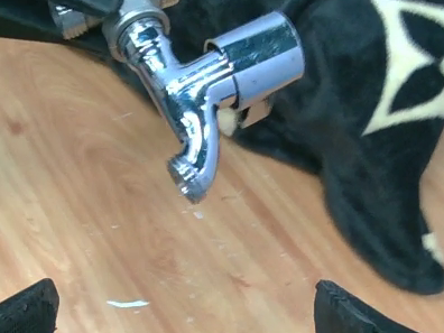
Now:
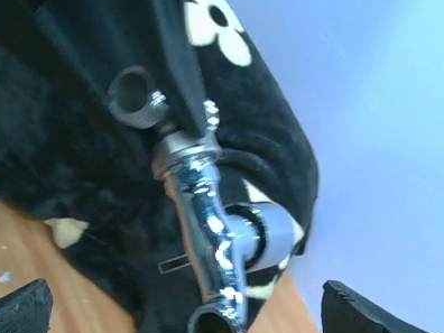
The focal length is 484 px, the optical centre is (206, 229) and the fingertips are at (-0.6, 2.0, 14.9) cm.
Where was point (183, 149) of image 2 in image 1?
[114, 31]
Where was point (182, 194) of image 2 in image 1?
[138, 66]
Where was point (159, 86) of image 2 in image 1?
[53, 0]
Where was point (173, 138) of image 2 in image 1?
[105, 27]
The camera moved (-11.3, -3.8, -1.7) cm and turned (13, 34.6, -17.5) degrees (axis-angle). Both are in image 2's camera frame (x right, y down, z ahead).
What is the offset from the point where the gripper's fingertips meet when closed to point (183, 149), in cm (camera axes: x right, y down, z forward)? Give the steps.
Match in image 1: (114, 31)
Lens distortion: small
Without the rotation = (114, 31) rotated by (-13, -34.6, 17.5) degrees = (-175, 37)
Disparity in x = -175 - 183 = -358 px
Pixels from centre = -175 - 206 = -381 px
Depth = (focal length * move right - pixels from centre * move ahead) / disparity = (484 * (-11.3) - (-381) * (-1.7)) / (-358) = (-5469.2 - 647.7) / (-358) = -6116.9 / (-358) = 17.1 cm
Right of the camera = (x - centre x) * depth / focal length = (183 - 206) * 17.1 / 484 = -0.8 cm
Down from the camera = (y - centre y) * depth / focal length = (149 - 229) * 17.1 / 484 = -2.8 cm
From the fingertips = (right, down, depth) - fingertips = (-0.8, -2.8, 17.1) - (-0.6, 2.0, 14.9) = (-0.2, -4.8, 2.2) cm
Is that point where the fingertips would close? no
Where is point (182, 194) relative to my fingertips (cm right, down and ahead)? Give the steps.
Match in image 1: (138, 66)
Lens distortion: small
Without the rotation = (138, 66) rotated by (-13, -34.6, 17.5) degrees = (-159, 87)
Disparity in x = -159 - 182 = -341 px
Pixels from centre = -159 - 206 = -365 px
Depth = (focal length * move right - pixels from centre * move ahead) / disparity = (484 * (-11.3) - (-365) * (-1.7)) / (-341) = (-5469.2 - 620.5) / (-341) = -6089.7 / (-341) = 17.9 cm
Right of the camera = (x - centre x) * depth / focal length = (182 - 206) * 17.9 / 484 = -0.9 cm
Down from the camera = (y - centre y) * depth / focal length = (194 - 229) * 17.9 / 484 = -1.3 cm
From the fingertips = (right, down, depth) - fingertips = (-0.9, -1.3, 17.9) - (-0.6, 2.0, 14.9) = (-0.3, -3.3, 3.0) cm
Is that point where the fingertips would close? no
